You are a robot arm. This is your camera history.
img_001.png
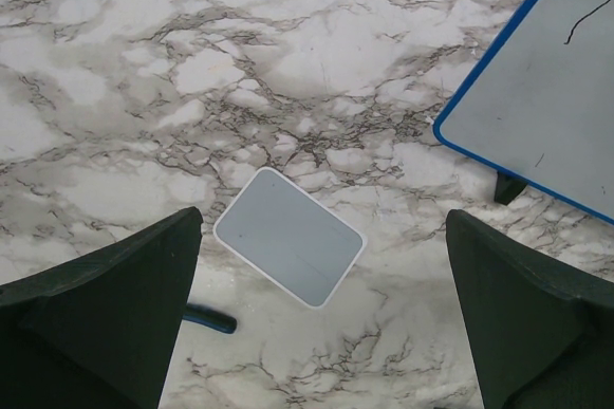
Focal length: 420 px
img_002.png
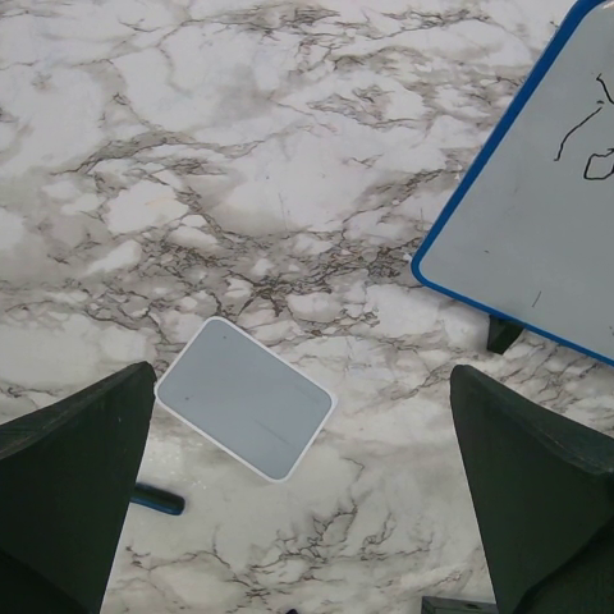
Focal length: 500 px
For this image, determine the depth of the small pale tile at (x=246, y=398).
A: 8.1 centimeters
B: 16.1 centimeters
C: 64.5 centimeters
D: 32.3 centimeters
D
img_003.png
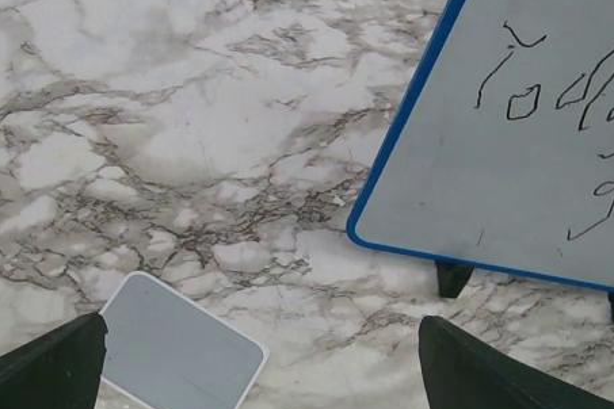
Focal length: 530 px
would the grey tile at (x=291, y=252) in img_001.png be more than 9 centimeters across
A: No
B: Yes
A
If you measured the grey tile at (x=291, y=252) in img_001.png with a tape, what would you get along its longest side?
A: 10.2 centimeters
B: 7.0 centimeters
A
